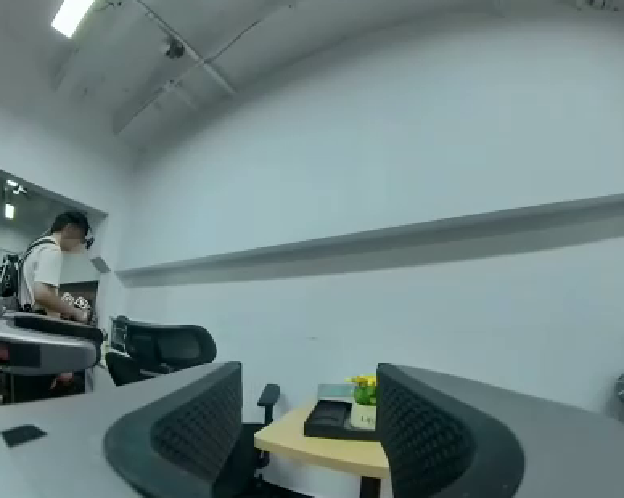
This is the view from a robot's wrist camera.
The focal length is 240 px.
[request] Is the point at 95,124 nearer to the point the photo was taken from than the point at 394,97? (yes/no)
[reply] No.
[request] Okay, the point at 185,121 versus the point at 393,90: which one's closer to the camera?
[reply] The point at 393,90.
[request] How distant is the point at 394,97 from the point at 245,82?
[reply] 1.51m.
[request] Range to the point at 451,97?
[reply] 1.10m.
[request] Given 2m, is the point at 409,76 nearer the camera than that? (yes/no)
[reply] Yes.
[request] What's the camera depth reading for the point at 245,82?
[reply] 1.98m.
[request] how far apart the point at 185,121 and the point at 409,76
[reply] 2.32m.
